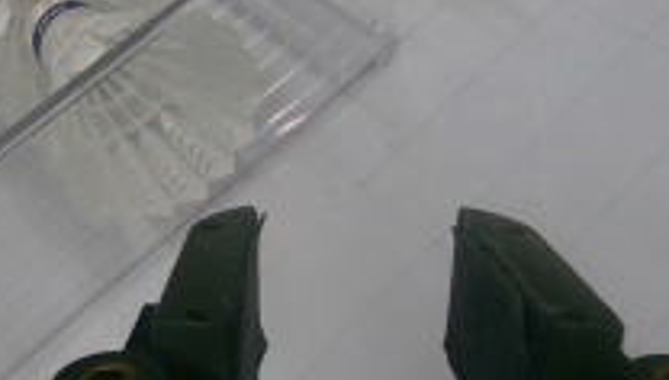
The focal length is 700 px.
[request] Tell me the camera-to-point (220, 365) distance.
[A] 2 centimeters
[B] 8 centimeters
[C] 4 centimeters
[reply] [B] 8 centimeters
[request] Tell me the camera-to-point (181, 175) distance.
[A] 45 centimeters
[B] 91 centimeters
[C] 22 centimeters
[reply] [C] 22 centimeters
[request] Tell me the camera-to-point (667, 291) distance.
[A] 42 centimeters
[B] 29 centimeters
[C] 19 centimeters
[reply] [C] 19 centimeters
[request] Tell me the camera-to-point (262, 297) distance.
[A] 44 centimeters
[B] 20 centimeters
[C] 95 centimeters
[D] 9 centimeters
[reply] [B] 20 centimeters
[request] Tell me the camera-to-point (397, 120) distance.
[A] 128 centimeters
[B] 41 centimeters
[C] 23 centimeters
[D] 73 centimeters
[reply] [C] 23 centimeters
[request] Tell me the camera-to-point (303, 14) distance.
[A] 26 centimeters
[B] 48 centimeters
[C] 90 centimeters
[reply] [A] 26 centimeters
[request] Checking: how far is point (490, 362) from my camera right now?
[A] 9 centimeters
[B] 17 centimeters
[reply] [A] 9 centimeters
